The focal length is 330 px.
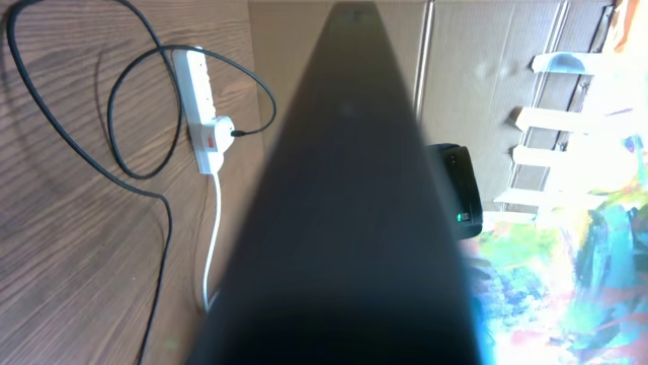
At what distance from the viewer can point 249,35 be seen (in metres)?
0.805

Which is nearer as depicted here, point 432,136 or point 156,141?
point 156,141

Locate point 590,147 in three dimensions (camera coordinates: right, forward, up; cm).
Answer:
(75.3, 92.1, 10.1)

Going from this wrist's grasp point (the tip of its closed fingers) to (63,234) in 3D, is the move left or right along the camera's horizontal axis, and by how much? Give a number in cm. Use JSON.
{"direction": "left", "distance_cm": 23.9}

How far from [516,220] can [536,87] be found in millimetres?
429

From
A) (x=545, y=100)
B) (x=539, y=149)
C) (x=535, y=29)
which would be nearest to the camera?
(x=535, y=29)

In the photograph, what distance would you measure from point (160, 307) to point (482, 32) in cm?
88.4

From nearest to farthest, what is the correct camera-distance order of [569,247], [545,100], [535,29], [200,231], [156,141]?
[156,141] < [200,231] < [535,29] < [545,100] < [569,247]

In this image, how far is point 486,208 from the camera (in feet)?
3.405

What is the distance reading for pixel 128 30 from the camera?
14.77 inches

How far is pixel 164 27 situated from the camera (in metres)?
0.448

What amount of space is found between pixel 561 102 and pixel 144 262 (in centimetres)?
102.0

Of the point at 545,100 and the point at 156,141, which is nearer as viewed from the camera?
the point at 156,141

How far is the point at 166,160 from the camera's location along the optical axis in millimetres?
460

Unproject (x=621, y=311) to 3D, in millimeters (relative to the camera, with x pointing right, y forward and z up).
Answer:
(1100, 1210, -477)

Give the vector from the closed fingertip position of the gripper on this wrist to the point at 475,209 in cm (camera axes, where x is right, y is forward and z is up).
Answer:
(9.8, 11.6, 1.7)

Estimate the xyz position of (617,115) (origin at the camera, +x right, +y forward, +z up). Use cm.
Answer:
(78.4, 87.4, 18.3)

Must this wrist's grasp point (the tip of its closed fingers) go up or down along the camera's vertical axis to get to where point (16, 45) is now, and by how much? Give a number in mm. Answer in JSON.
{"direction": "up", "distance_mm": 141}

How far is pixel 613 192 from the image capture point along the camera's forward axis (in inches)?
38.73

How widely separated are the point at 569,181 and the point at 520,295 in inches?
19.11

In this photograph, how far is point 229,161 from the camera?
2.285ft

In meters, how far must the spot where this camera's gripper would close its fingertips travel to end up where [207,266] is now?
0.562

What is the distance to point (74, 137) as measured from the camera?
30.7cm

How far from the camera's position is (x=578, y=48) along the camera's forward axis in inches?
31.60

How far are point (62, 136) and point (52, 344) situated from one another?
186mm

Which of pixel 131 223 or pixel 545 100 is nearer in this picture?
pixel 131 223

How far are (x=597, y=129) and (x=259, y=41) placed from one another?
37.14 inches
